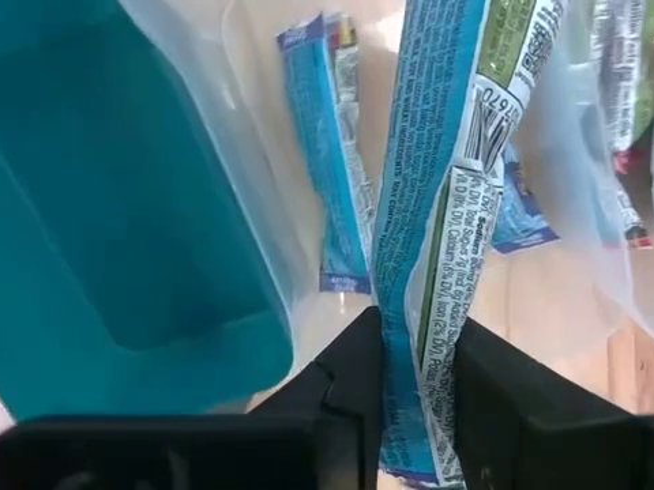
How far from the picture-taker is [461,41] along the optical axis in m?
0.080

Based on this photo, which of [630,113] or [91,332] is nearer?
[630,113]

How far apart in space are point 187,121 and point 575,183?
0.194 meters

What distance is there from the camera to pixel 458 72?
81mm

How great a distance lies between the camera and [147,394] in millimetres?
224

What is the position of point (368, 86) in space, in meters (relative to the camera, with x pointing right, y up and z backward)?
(0.022, 0.081, -0.225)

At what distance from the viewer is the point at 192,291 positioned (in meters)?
0.259

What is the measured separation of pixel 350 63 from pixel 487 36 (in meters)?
0.143

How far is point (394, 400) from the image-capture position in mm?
88

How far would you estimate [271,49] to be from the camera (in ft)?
0.721

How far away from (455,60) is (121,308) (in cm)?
23.9

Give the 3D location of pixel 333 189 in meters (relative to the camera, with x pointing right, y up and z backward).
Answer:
(0.004, 0.027, -0.217)

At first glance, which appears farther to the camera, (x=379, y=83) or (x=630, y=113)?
(x=379, y=83)

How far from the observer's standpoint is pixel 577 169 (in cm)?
19.3

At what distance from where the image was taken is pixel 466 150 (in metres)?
0.080

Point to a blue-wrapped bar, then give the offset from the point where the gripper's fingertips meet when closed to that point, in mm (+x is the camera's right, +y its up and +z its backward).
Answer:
(442,204), offset (1, 27, 26)

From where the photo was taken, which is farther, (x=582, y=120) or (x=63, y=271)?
(x=63, y=271)

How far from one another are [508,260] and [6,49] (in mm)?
274
